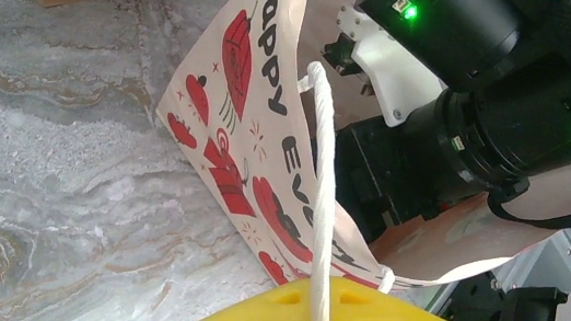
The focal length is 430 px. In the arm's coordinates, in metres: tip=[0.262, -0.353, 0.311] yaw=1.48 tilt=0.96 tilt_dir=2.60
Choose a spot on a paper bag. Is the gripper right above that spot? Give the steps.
Paper bag: at (269, 188)
Going straight down, the gripper lands at: (115, 308)
Gap right in the picture: about 0.033 m
Gap up in the picture: about 0.053 m
Picture right, in the arm's axes = (cos(yaw), sin(yaw)) = (cos(1.48), sin(1.48)) = (0.091, 0.996)
Picture up, in the arm's axes = (-sin(yaw), cos(yaw)) = (-0.996, 0.091)
Move = gap right * picture right + gap up * picture up = 0.033 * (0.091, 0.996) + 0.053 * (-0.996, 0.091) = (-0.050, 0.038) m
Target = tip + move = (0.262, -0.353) + (-0.050, 0.038) = (0.212, -0.315) m
Length of the move = sqrt((-0.050)^2 + 0.038^2) = 0.063 m
Lined up (within 0.02 m)? 0.063 >= 0.02, so no
